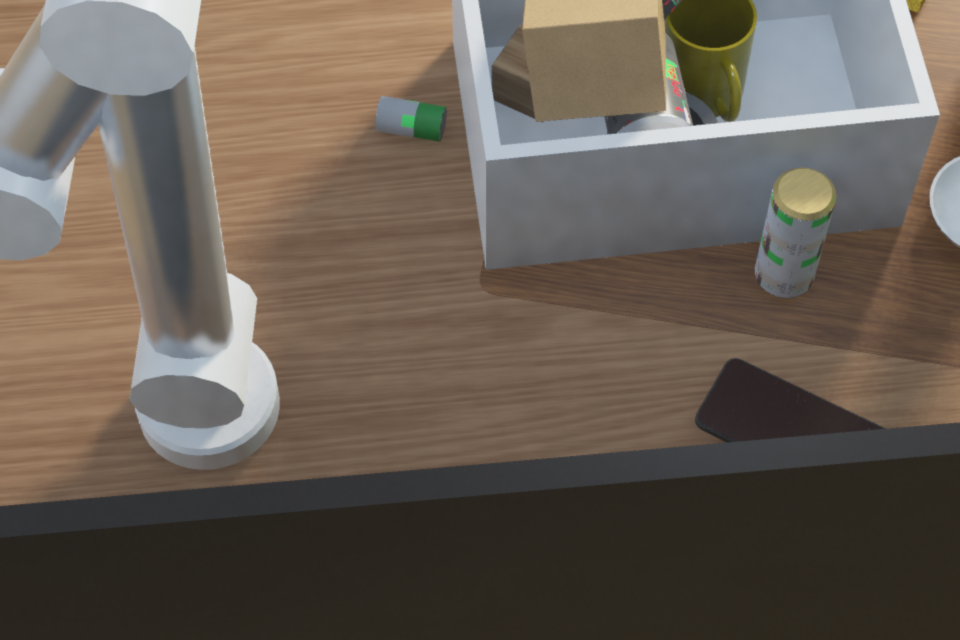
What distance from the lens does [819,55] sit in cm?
186.4

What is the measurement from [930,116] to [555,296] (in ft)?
1.177

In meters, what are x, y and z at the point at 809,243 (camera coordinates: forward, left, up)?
(1.650, -0.279, 0.065)

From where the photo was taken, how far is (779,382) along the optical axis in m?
1.679

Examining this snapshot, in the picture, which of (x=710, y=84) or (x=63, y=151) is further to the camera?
(x=710, y=84)

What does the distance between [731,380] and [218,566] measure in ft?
2.081

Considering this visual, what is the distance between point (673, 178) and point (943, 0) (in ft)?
1.390

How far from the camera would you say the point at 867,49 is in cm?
177.1

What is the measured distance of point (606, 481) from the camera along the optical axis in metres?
1.131

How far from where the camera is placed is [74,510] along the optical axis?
1.122 meters

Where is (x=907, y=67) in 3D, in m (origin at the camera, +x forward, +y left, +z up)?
(1.653, -0.362, 0.214)

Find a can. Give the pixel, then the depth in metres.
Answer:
[794,232], 1.636 metres

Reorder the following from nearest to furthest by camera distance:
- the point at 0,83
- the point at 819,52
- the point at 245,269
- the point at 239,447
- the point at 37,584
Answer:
the point at 37,584 < the point at 0,83 < the point at 239,447 < the point at 245,269 < the point at 819,52

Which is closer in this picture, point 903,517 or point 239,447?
point 903,517

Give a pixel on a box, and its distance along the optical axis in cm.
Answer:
(595,57), 159.9 cm

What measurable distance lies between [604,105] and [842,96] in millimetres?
321

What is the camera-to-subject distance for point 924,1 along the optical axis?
189.5cm

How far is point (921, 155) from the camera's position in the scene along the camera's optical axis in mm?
1672

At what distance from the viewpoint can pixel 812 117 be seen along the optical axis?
162.1 cm
